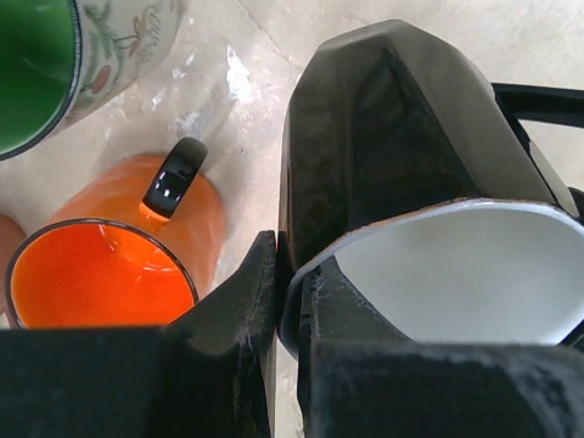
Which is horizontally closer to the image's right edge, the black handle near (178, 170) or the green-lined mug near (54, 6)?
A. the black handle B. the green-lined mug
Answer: A
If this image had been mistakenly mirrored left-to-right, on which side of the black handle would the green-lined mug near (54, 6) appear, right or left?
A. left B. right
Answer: B
